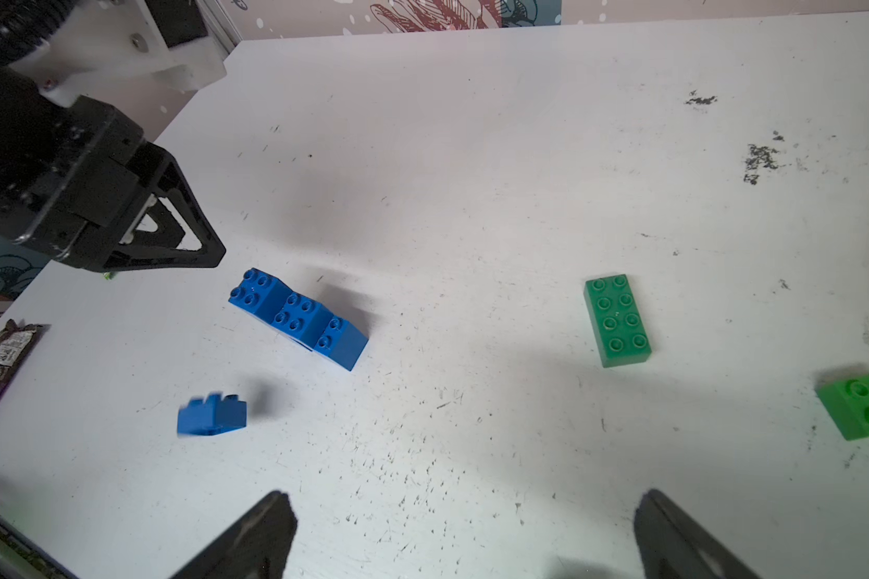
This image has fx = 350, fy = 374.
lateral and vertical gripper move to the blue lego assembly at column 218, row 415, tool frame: 186 mm to the left, 97 mm down.
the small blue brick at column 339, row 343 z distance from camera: 292 mm.
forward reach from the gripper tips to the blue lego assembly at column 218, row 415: 139 mm.
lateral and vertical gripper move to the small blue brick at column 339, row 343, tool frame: 105 mm to the left, 67 mm down.
